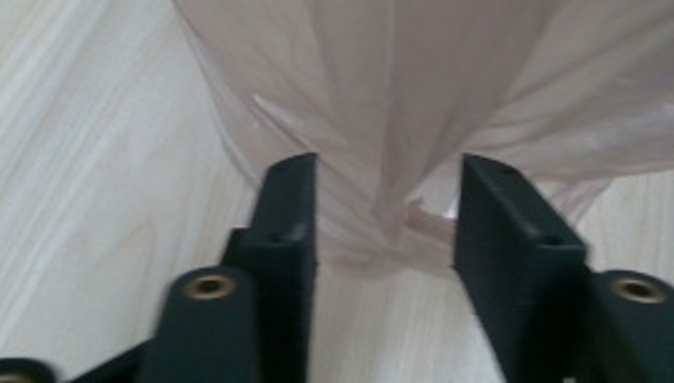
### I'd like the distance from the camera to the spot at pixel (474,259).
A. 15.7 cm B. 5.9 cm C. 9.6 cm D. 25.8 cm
C. 9.6 cm

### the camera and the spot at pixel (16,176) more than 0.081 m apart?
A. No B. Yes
B. Yes

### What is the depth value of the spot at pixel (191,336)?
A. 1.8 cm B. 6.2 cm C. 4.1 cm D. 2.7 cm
B. 6.2 cm

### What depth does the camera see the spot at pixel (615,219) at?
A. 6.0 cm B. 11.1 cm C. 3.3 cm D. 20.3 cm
D. 20.3 cm

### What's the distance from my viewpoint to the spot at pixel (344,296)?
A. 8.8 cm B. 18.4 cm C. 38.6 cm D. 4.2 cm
B. 18.4 cm

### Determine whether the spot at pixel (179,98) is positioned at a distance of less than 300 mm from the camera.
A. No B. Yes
B. Yes

